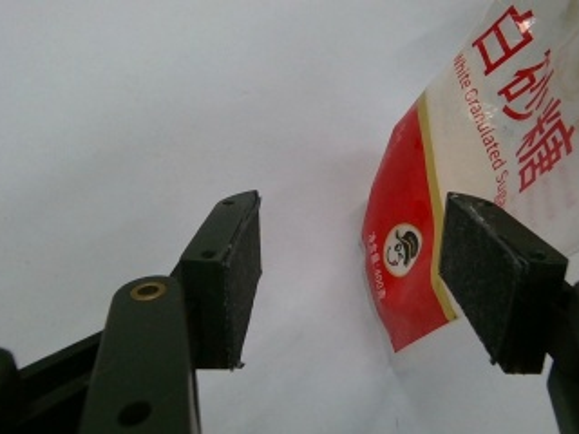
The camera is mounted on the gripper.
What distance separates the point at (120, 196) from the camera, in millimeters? 194 millimeters or so.
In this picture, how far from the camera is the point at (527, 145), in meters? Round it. I'd estimate 0.11 meters.
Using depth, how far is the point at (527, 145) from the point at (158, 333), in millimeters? Around 114 millimeters, point to point.
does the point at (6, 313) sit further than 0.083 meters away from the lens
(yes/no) yes
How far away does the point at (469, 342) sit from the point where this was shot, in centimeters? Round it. About 19 centimeters from the camera.
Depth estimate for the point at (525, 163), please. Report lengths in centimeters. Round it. Estimated at 11 centimeters.
